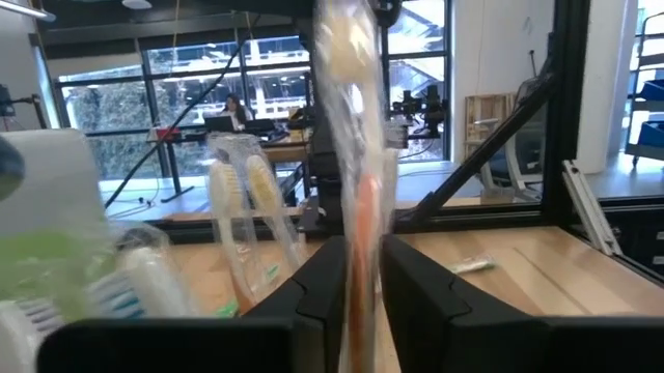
Approach-axis distance from fingertips to the toothbrush seen at [266, 193], please. Report lengths in cm. Number only.
6.2

Sighting down the gripper, is the toothbrush seen at [266, 193] within 3.3 centimeters of that line? Answer yes or no.
No.

